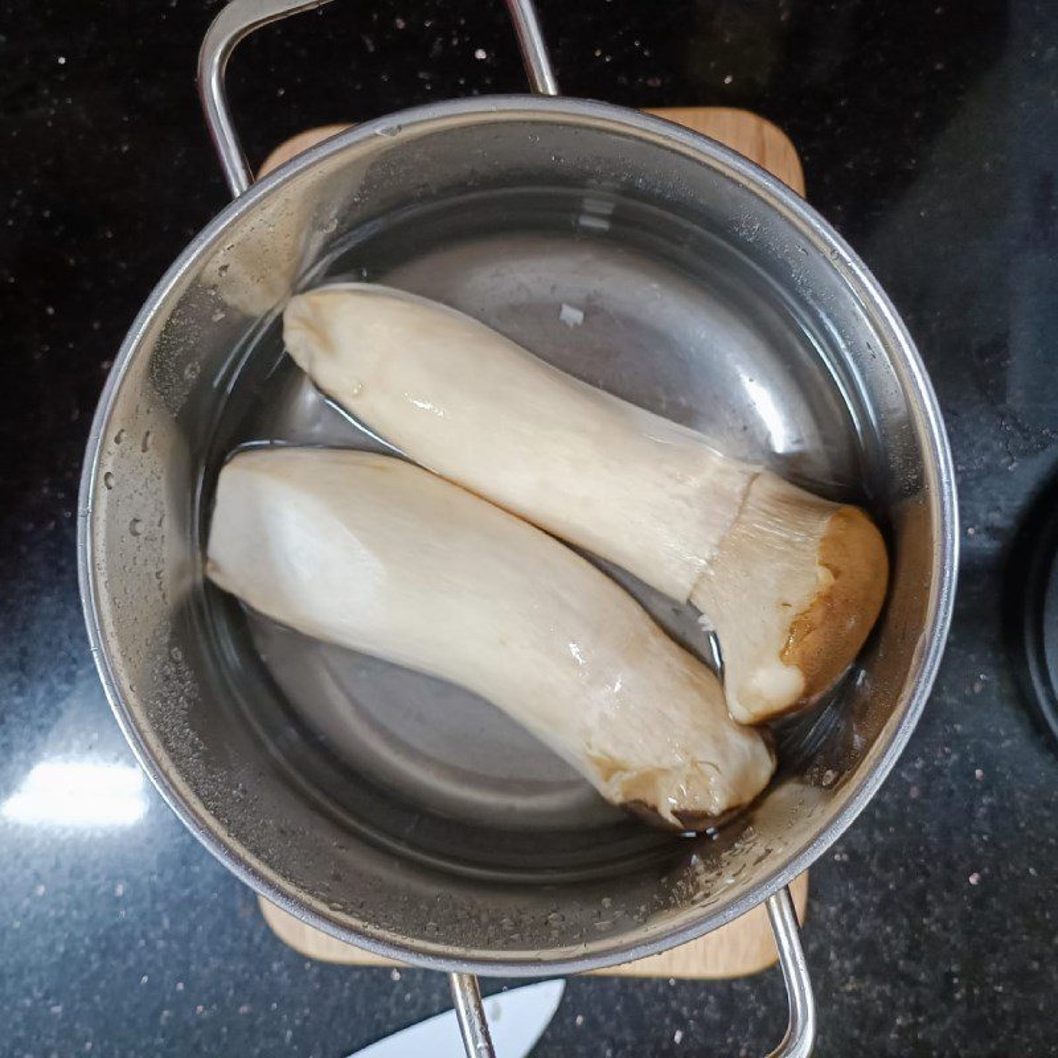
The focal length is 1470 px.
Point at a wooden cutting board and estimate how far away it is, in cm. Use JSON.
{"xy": [755, 927], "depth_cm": 39.5}
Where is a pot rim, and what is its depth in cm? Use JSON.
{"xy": [851, 281], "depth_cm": 35.2}
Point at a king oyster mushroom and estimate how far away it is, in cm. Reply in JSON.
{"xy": [611, 484], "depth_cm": 38.4}
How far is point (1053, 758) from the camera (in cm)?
41.2
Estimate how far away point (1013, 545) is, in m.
0.413
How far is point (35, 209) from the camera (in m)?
0.428
